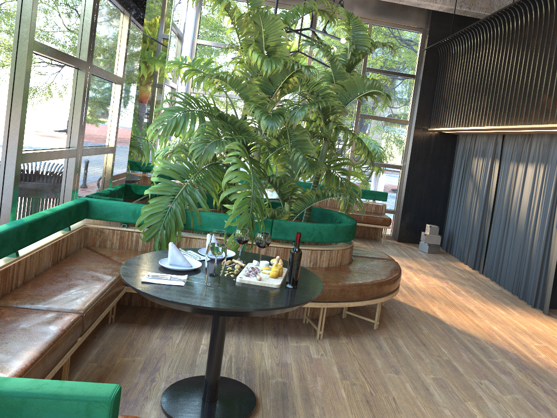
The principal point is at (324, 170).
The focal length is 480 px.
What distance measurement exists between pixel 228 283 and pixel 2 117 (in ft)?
5.50

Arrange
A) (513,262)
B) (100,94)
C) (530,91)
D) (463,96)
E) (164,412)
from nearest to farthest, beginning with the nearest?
(164,412), (100,94), (530,91), (513,262), (463,96)

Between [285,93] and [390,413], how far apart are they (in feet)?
20.4

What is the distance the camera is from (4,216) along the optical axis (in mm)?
2941

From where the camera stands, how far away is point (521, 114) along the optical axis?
5.57 metres

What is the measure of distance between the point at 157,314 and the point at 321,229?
1.50 meters

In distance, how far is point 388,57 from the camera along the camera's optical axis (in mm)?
8529

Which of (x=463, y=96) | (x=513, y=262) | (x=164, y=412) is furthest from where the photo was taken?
(x=463, y=96)

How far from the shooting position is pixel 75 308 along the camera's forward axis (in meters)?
2.62

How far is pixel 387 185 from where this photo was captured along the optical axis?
8695mm

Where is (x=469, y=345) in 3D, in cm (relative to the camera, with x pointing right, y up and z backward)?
(125, -150, -414)

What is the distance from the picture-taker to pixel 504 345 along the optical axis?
4.27 meters

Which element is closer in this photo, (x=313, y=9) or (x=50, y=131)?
(x=50, y=131)

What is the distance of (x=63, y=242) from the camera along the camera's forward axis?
3.48 meters

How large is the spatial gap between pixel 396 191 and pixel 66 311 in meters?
6.71

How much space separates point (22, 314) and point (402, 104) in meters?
7.09

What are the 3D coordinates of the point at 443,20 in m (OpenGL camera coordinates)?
(2.06, 2.60, -8.38)

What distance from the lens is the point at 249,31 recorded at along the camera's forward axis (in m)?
4.62

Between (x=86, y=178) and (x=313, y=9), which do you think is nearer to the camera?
(x=86, y=178)

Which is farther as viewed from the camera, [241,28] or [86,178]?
[241,28]

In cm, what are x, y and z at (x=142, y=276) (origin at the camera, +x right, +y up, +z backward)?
(-92, -54, -245)

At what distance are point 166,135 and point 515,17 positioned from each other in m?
4.40

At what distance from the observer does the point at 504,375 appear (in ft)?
12.0
